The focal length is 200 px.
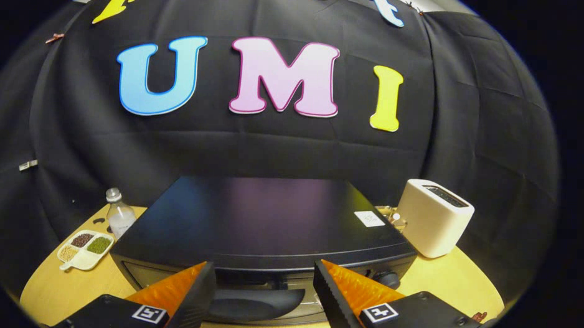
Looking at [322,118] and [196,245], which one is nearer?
[196,245]

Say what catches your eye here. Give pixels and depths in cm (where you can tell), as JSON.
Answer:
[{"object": "dark curved handle", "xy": [255, 305], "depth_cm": 12.4}, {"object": "clear bottle", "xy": [118, 212]}, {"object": "oven", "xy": [265, 224], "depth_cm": 20.4}, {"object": "knob", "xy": [388, 278], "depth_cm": 16.2}, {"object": "white toaster", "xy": [433, 216], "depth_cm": 38.7}]

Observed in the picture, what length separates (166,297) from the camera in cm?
6.8

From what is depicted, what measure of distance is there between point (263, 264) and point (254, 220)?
0.071 metres

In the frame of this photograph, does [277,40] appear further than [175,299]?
Yes

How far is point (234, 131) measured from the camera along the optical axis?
1.978 feet

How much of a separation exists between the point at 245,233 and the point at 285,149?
1.608 feet

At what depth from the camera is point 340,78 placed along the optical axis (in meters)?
0.643

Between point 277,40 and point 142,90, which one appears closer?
point 142,90

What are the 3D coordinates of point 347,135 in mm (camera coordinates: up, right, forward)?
(116, 199, 702)

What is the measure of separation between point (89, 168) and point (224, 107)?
1.818 feet

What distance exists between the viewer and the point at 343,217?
0.233 metres

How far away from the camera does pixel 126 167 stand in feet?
1.683

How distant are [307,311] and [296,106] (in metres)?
0.607

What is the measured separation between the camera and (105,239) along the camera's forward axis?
0.303 metres

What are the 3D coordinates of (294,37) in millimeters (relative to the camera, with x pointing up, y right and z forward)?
(497, 29, 565)

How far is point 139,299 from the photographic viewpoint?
0.192 feet

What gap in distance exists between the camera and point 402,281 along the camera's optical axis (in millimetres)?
307
